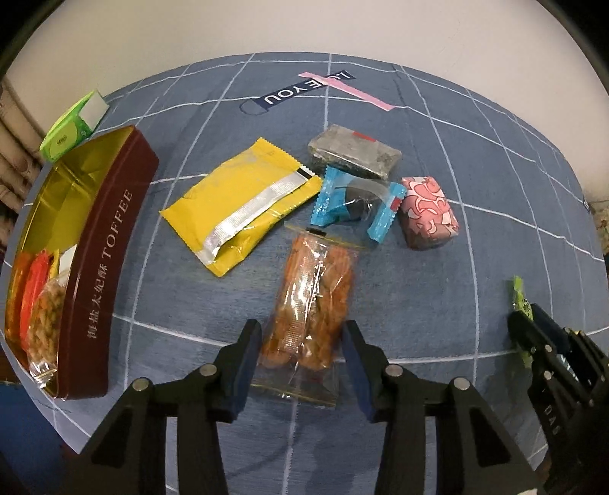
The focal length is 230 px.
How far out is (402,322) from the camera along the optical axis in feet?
0.437

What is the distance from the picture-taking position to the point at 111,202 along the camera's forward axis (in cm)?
13.1

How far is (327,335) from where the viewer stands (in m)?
0.117

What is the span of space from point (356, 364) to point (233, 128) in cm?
22.2

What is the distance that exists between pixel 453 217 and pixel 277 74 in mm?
273

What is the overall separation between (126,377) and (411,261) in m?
0.222

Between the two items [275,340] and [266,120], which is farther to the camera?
[266,120]

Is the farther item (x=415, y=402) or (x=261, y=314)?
(x=261, y=314)

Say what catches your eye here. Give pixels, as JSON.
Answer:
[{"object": "clear snack bag", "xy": [312, 304]}]

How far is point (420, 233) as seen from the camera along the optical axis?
0.136m

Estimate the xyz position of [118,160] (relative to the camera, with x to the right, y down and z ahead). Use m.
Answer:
(-0.145, -0.081, 0.130)

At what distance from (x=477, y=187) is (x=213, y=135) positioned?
0.262m

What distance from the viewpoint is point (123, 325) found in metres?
0.134

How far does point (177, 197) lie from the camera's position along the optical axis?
0.169 meters

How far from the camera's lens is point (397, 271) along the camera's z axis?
0.144 meters

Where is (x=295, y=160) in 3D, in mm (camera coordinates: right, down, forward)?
(-4, -77, 163)

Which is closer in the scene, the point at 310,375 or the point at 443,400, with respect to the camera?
the point at 443,400

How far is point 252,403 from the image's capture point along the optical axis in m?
0.119
